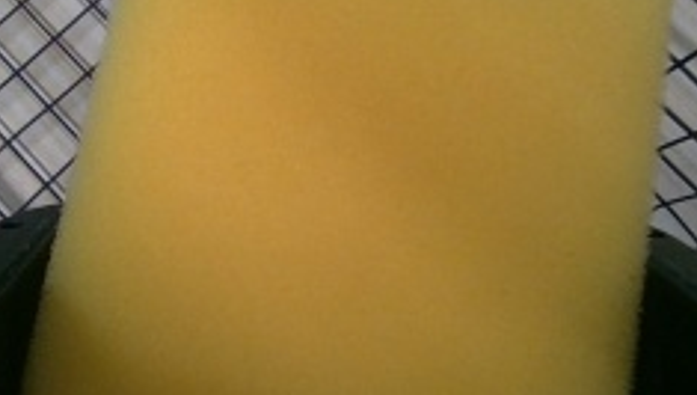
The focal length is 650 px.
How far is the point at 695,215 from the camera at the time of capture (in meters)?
0.170

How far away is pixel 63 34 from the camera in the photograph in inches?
6.11

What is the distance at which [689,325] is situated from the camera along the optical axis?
76mm

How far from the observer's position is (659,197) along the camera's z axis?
16.9 cm

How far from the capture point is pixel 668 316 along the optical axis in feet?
0.258

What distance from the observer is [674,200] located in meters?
0.167

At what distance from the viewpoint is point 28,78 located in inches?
5.97
